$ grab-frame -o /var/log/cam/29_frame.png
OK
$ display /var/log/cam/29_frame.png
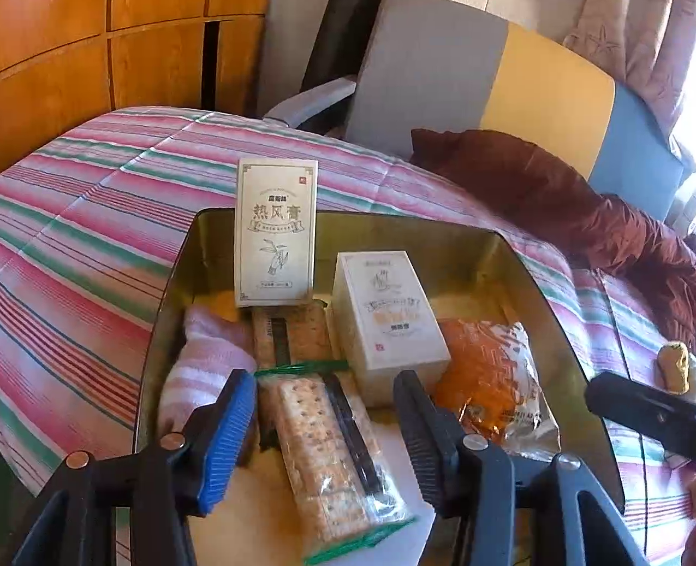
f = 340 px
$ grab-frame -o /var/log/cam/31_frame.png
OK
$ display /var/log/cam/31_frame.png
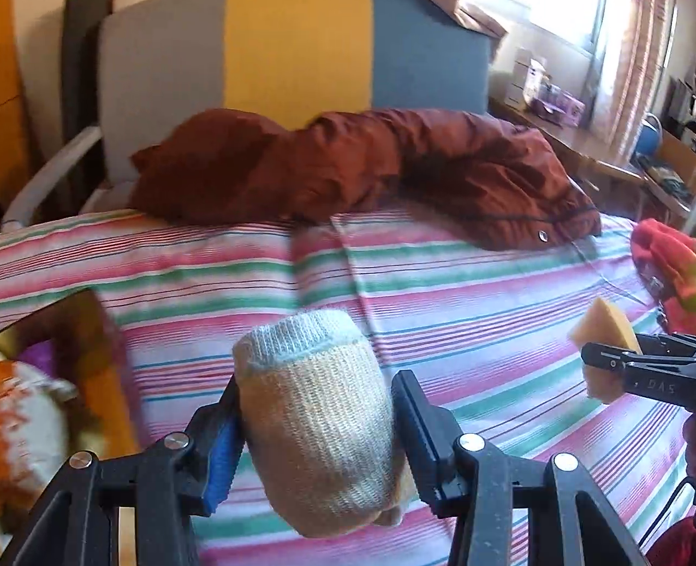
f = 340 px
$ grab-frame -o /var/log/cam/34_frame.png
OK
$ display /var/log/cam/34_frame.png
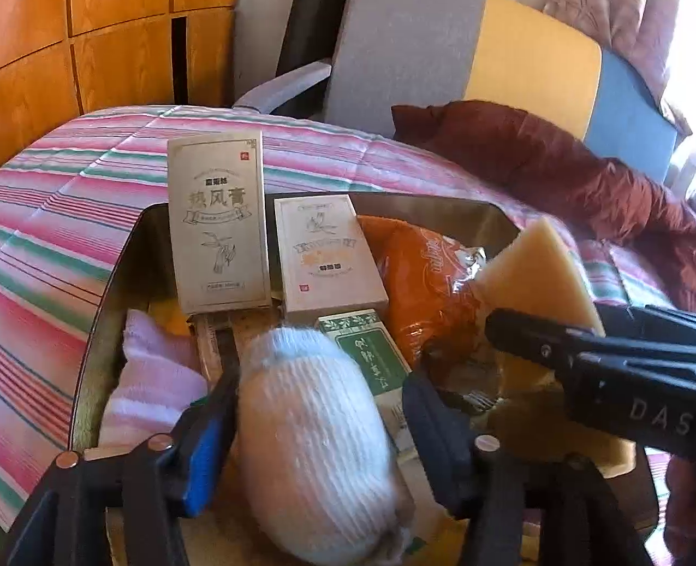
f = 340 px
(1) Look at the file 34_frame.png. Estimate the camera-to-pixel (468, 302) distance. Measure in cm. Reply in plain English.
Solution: 15.5 cm.
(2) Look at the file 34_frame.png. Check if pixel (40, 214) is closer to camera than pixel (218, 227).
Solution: No.
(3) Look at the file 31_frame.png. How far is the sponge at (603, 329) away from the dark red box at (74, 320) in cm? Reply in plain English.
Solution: Roughly 43.9 cm.
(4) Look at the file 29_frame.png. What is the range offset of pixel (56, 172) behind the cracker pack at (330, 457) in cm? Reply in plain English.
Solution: It's 17.9 cm farther away.
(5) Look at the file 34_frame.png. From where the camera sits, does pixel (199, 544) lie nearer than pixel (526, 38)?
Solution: Yes.
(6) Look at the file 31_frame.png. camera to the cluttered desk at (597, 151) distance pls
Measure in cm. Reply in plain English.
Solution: 87.2 cm from the camera.
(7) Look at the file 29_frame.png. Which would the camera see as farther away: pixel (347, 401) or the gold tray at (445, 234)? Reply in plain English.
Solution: I think the gold tray at (445, 234).
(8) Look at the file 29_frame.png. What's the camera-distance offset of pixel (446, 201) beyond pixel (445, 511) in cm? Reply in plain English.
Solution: I'd say 35.1 cm.
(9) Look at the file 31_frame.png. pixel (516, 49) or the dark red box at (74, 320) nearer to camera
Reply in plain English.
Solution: the dark red box at (74, 320)
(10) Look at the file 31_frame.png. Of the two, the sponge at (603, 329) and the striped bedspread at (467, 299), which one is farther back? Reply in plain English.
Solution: The striped bedspread, by depth.
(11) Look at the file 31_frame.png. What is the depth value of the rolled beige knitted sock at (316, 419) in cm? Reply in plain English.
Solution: 8.3 cm from the camera.
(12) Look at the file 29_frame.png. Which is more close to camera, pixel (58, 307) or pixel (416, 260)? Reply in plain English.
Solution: Pixel (58, 307), by the look of it.
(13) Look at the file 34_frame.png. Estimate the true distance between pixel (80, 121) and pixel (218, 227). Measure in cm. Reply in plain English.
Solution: Best guess: 54.4 cm.
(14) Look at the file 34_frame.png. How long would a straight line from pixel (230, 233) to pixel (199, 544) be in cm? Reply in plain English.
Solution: About 14.5 cm, straight-line.
